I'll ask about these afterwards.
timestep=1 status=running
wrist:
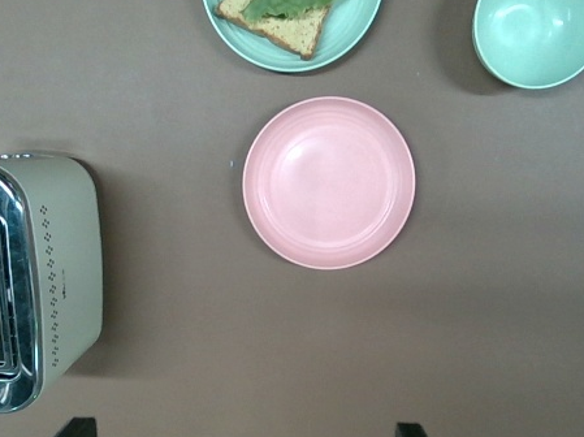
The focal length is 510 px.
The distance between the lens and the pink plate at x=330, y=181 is 0.613 m.
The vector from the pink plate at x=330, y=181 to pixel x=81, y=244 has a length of 0.297 m.
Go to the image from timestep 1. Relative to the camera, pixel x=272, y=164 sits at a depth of 0.609 m.
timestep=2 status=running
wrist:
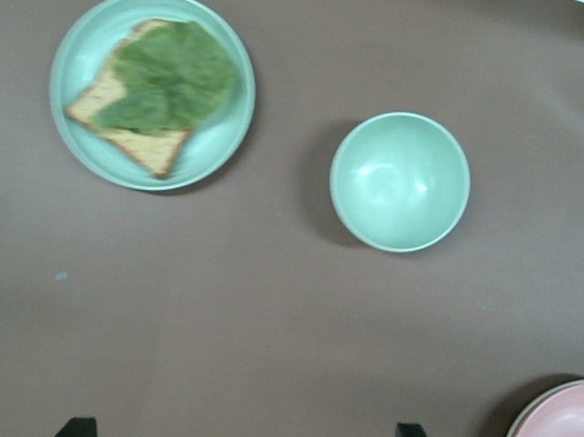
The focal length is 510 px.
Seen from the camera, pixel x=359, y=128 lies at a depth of 0.497 m.
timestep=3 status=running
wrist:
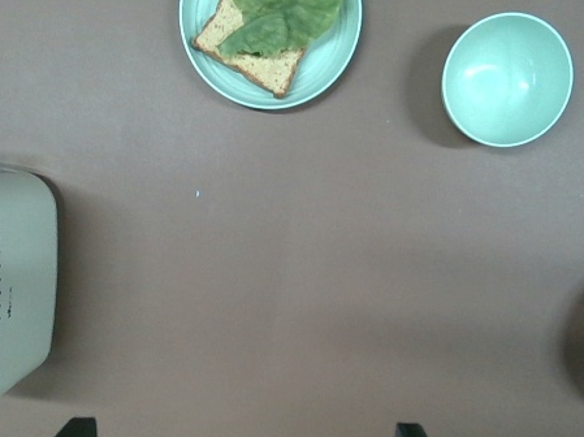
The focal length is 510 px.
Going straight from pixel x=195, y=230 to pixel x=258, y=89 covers 0.180 m.
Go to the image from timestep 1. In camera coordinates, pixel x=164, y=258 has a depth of 0.633 m.
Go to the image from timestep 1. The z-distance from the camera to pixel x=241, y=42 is 0.584 m.
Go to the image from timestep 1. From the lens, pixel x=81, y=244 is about 0.560 m away.
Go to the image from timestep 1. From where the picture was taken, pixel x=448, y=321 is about 0.633 m away.
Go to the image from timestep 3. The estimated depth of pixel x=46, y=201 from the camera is 0.573 m.
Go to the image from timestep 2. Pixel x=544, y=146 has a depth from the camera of 0.563 m.
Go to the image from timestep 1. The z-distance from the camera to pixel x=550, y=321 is 0.629 m.
